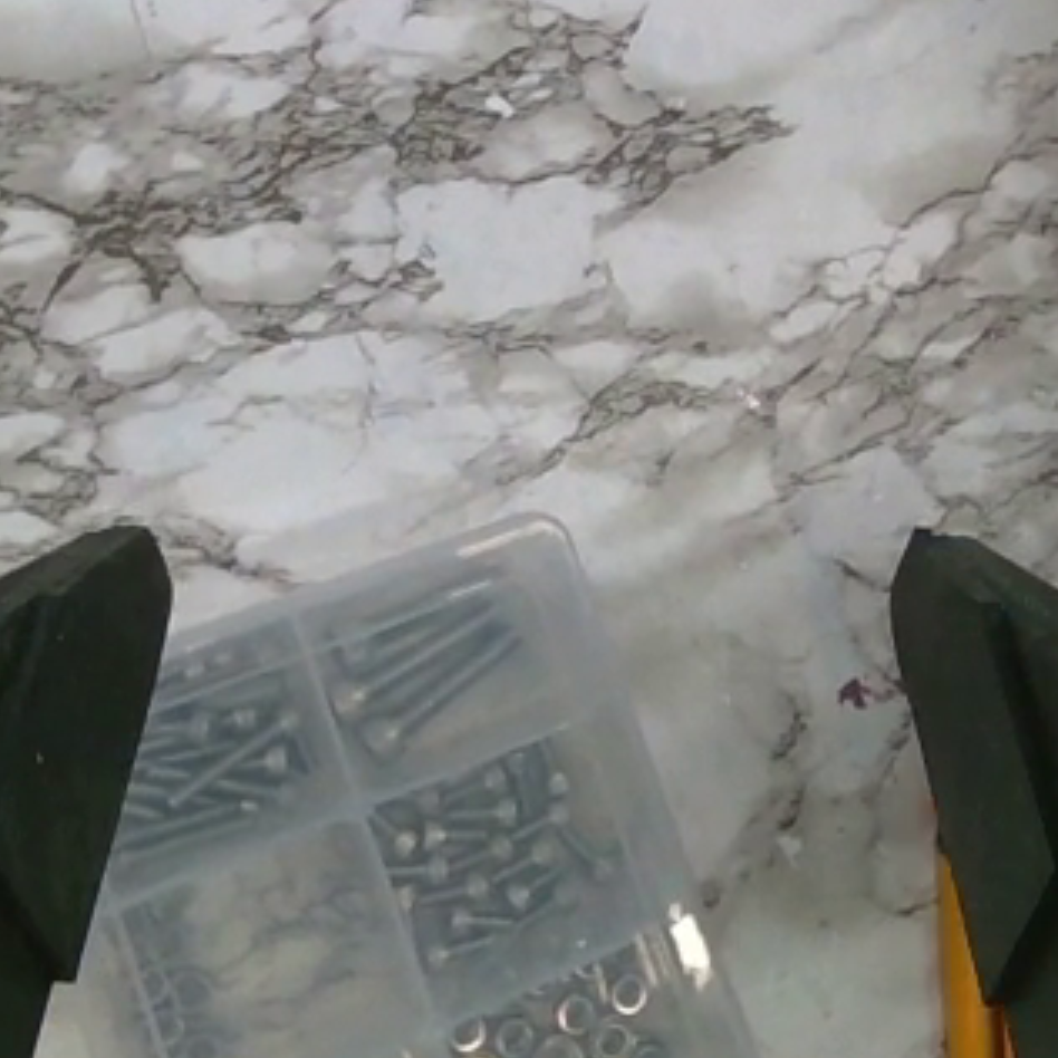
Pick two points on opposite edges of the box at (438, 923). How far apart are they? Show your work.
Real size ≈ 15.1 cm
Edge pixels: (88, 1042), (675, 844)
Apparent size = √((675 − 88)² + (1042 − 844)²) = 619 px
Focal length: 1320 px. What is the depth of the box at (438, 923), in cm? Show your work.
Depth = focal length × real size ÷ apparent size = 1320 × 15.1 ÷ 619 = 32.2 cm
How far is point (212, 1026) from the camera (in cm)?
30.9
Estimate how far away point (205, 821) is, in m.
0.316
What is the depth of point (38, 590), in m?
0.122
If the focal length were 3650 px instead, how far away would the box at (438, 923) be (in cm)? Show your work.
Depth = focal length × real size ÷ apparent size = 3650 × 15.1 ÷ 619 = 89.0 cm
